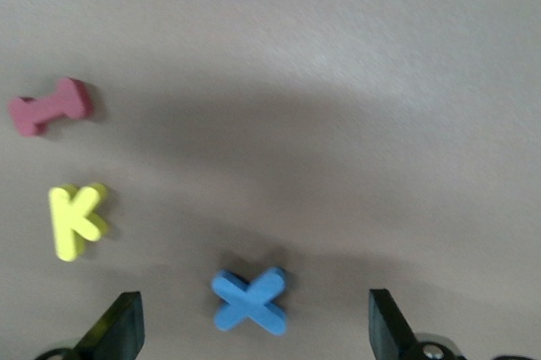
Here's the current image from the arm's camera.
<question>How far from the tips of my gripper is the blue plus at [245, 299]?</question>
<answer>About 0.005 m.</answer>
